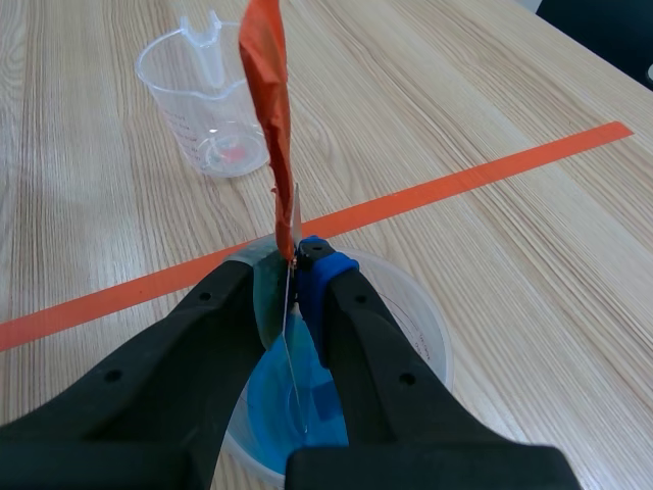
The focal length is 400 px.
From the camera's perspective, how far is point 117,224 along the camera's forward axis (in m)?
0.305

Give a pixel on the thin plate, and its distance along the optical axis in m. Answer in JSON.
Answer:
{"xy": [281, 133], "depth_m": 0.097}

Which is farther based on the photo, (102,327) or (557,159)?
(557,159)

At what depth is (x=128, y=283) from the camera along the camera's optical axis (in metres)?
0.275

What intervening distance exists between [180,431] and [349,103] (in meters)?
0.351

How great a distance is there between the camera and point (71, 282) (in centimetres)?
27.8

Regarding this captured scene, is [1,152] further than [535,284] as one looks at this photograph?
Yes

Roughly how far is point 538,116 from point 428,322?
10.61 inches

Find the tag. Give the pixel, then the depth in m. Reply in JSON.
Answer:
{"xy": [266, 91], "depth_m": 0.090}

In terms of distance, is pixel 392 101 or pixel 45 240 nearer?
pixel 45 240

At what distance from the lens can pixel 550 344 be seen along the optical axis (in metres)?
0.239

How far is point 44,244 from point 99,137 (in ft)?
0.390

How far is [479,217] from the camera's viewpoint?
0.296 metres

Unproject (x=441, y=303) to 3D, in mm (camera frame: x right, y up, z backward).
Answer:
(70, -39, -257)

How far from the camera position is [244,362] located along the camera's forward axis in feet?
0.358

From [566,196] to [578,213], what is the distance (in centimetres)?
1.8

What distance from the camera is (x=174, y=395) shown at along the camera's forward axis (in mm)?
78

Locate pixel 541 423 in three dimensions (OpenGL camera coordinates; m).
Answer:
(0.113, -0.098, -0.214)

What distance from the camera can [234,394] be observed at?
4.09 inches
